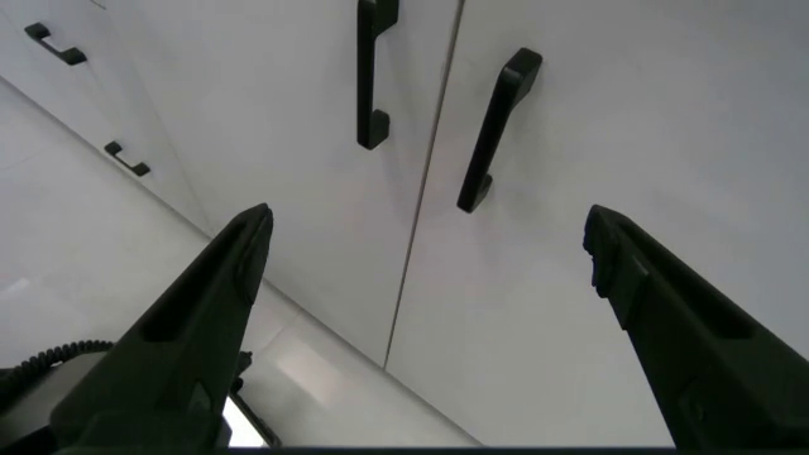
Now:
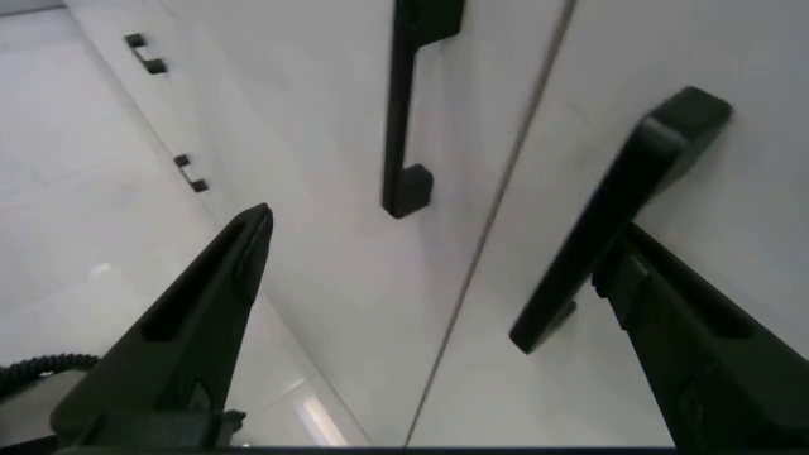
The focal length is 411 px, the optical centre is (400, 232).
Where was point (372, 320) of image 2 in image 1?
[348, 243]
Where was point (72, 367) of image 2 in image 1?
[79, 353]
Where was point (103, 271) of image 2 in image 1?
[54, 273]
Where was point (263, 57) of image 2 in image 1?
[221, 42]
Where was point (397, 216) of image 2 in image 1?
[370, 148]
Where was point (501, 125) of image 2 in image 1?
[431, 78]
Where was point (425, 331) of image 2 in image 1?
[395, 235]
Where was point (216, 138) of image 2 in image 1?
[157, 119]
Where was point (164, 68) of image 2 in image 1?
[84, 57]
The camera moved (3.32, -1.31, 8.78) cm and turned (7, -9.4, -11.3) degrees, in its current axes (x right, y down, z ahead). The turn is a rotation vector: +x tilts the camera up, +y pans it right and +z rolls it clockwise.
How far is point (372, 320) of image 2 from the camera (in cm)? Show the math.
Match in image 1: (348, 243)
Lens distortion: small
Corrected for the turn = (348, 243) rotated by (-7, 9.4, 11.3) degrees = (409, 289)
Shift in x = 409 − 372 = 37 px
Pixels from centre = 409 − 400 = 9 px
Depth = (focal length × move right − pixels from centre × move ahead) ÷ shift = (411 × 3.32 − 9 × 8.78) ÷ 37 = (1364.52 − 79.02) ÷ 37 = 1285.5 ÷ 37 = 34.7 cm
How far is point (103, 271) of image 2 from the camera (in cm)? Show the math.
Match in image 1: (54, 273)
Lens distortion: small
Corrected for the turn = (54, 273) rotated by (-7, 9.4, 11.3) degrees = (148, 261)
Shift in x = 148 − 103 = 45 px
Pixels from centre = 148 − 400 = -252 px
Depth = (focal length × move right − pixels from centre × move ahead) ÷ shift = (411 × 3.32 − (-252) × 8.78) ÷ 45 = (1364.52 − (-2212.56)) ÷ 45 = 3577.08 ÷ 45 = 79.5 cm
